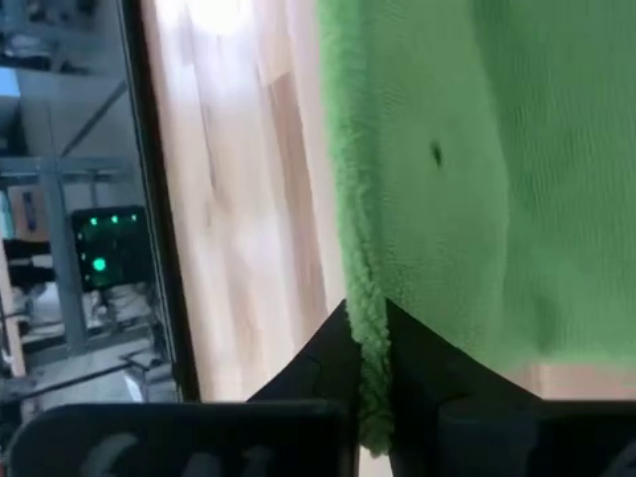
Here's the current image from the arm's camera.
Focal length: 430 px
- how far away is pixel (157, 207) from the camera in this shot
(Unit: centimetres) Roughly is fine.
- Somewhere near 43 centimetres.
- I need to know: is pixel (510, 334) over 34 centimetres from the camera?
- no
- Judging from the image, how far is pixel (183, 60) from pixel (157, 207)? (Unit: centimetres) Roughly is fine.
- roughly 14 centimetres
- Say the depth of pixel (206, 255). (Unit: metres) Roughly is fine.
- Pixel (206, 255) sits about 0.40 metres away.
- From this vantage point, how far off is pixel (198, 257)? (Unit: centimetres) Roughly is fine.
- Roughly 41 centimetres.
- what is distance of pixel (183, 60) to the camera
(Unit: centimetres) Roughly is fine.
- 37 centimetres.
